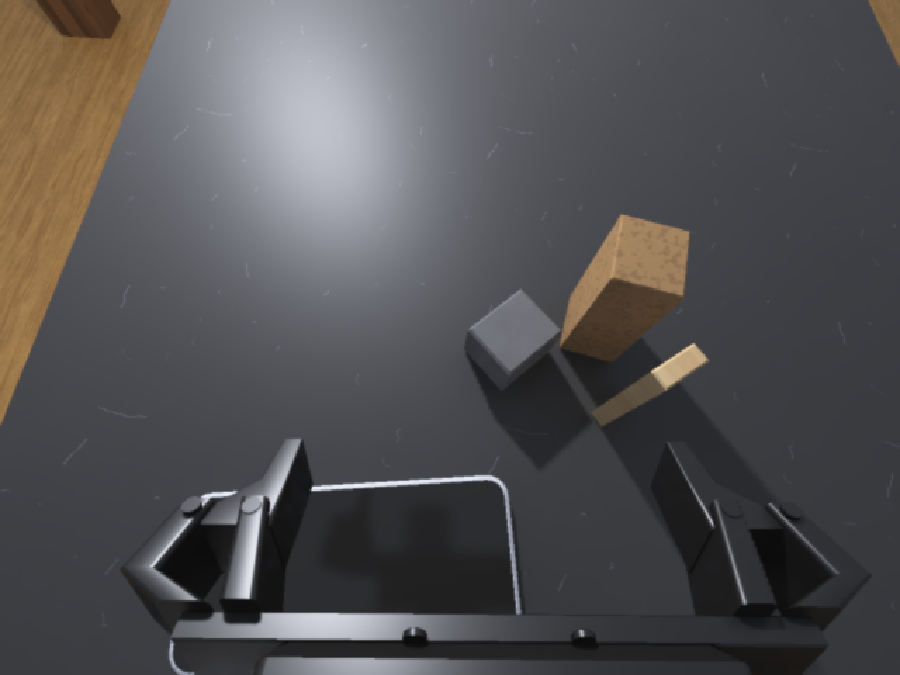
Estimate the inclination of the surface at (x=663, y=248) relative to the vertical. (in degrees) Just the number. 90
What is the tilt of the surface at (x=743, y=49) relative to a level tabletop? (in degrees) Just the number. 0
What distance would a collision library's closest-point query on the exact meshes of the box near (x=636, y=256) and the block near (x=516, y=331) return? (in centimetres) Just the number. 0.6
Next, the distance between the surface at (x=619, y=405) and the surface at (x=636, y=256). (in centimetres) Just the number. 6.8
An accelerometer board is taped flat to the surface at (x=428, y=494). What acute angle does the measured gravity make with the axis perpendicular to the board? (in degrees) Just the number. 0
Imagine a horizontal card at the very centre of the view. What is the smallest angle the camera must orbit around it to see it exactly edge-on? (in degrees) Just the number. 68
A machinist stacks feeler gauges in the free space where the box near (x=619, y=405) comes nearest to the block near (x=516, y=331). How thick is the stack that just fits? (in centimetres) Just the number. 3.8
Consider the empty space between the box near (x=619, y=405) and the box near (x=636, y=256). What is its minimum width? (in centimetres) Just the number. 1.7
